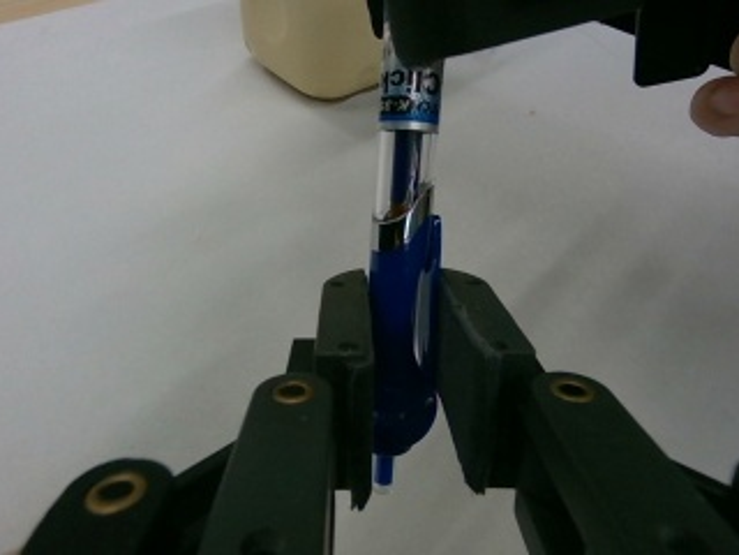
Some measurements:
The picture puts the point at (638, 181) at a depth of 26.7 cm.
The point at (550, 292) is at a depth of 21.0 cm.
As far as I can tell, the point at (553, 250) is 22.6 cm from the camera.
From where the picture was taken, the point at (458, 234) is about 22.7 cm away.
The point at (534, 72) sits 33.4 cm from the camera.
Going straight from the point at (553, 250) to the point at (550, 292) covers 2.5 cm.
